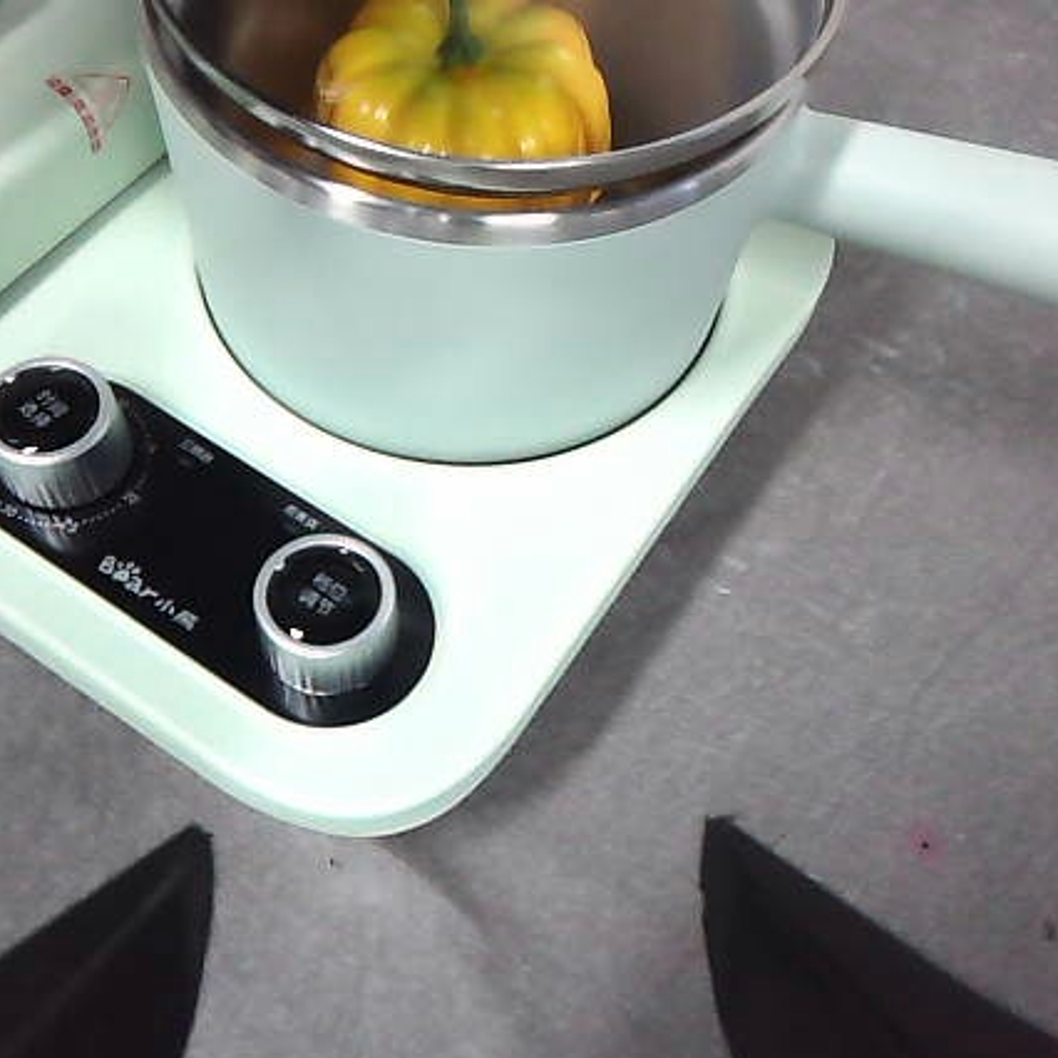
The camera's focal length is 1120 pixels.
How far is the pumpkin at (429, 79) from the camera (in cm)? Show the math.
True size ≈ 7.6 cm
Endpoints: (316, 79), (602, 79)
Apparent size = 602 − 316 = 286 px
Distance from the camera = focal length × true size ÷ apparent size = 1120 × 7.6 ÷ 286 = 29.8 cm
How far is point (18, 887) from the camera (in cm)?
29.4
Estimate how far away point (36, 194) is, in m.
0.304
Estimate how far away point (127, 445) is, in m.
0.284
